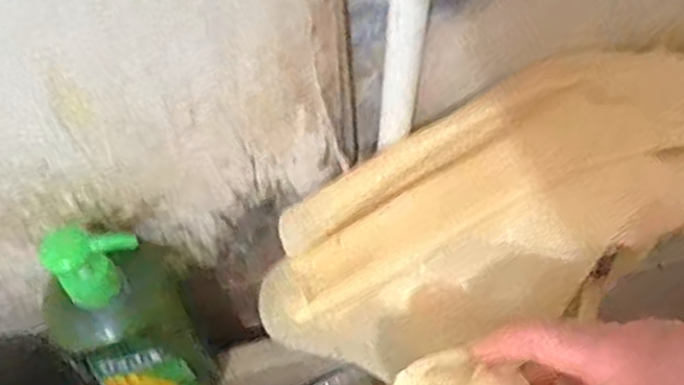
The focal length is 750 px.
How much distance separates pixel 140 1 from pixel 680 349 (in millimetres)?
291

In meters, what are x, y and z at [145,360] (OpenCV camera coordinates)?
(-0.147, 0.126, 0.565)

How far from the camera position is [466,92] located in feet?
1.593

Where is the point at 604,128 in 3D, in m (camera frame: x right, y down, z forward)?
(0.153, -0.037, 0.428)

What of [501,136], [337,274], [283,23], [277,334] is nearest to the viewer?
[283,23]

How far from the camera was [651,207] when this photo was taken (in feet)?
1.401

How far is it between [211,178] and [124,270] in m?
0.094

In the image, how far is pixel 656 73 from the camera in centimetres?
45.1

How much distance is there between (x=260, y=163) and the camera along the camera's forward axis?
20.09 inches

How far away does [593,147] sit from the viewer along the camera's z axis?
0.427 m

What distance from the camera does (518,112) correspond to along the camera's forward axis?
0.446 metres

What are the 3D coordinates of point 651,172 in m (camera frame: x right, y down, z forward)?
(0.180, -0.012, 0.426)

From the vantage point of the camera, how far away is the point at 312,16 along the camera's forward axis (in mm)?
395

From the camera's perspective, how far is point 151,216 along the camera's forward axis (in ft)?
1.777

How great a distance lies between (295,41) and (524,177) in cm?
15.4

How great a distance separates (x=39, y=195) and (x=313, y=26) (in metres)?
0.216

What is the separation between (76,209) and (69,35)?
167 millimetres

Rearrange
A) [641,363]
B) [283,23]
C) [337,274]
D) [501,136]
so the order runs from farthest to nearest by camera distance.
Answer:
[337,274] > [501,136] > [283,23] > [641,363]

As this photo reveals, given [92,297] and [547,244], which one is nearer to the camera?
[547,244]

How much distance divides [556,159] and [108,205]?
0.975 feet

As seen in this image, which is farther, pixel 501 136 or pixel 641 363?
pixel 501 136

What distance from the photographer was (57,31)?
0.370 meters

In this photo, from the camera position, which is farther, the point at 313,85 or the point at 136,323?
the point at 136,323
